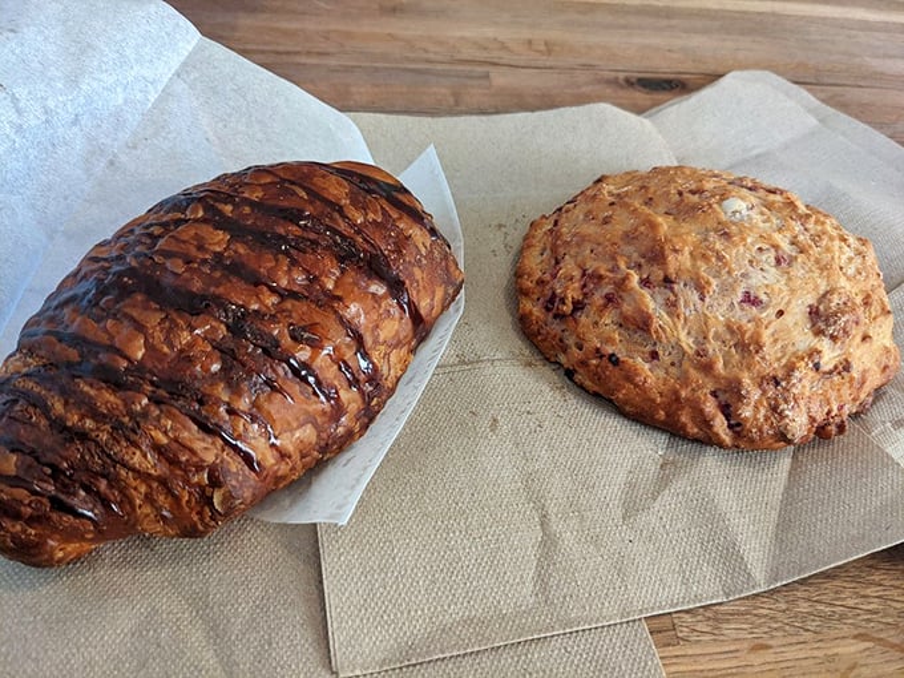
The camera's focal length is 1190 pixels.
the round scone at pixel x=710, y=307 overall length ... 11 cm
